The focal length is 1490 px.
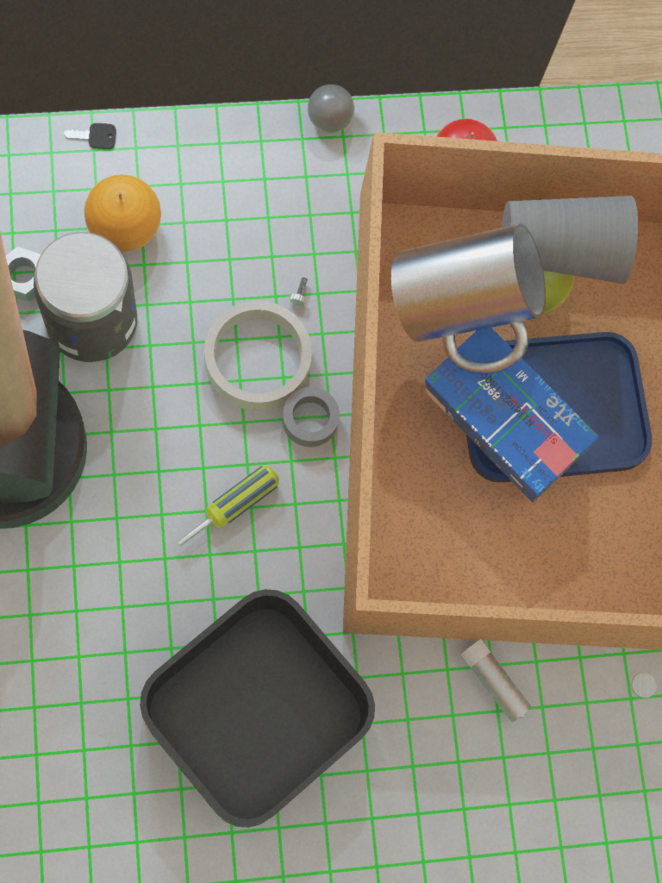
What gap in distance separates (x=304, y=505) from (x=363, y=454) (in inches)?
4.99

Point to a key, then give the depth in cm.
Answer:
(96,135), 134.4 cm

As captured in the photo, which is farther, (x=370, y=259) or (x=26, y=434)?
(x=370, y=259)

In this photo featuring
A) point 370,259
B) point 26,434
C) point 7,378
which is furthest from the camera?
point 370,259

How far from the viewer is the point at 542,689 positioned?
48.97 inches

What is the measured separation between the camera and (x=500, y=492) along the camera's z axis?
1.283 meters

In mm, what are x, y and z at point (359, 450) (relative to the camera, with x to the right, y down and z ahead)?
(23, 7, 1181)

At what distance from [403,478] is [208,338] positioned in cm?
20.7

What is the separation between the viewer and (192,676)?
1222 mm

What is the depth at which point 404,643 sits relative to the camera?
1.245 m

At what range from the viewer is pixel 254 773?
1.205 metres

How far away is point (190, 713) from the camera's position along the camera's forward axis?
121.4cm

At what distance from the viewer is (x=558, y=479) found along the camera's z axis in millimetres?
1291

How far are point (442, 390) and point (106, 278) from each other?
286 mm

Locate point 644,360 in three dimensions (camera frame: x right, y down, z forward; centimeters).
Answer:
(27.9, -7.2, 132.6)

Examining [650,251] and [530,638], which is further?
[650,251]

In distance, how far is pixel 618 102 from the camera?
55.00 inches

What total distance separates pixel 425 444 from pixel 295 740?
0.276 meters
